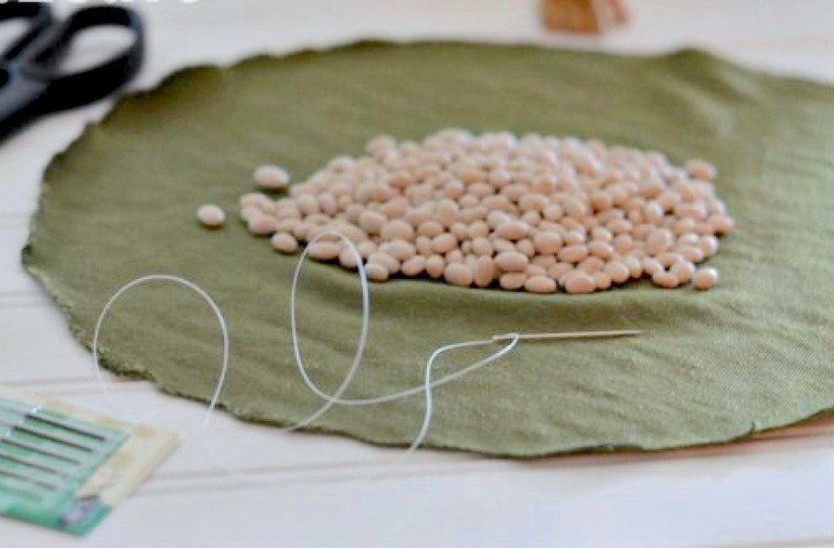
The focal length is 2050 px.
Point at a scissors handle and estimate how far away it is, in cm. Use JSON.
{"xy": [90, 77], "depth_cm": 74.2}
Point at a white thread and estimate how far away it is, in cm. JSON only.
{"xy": [297, 351], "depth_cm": 61.0}
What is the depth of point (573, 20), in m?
0.823
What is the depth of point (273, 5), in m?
0.846
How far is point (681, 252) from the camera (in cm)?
65.8
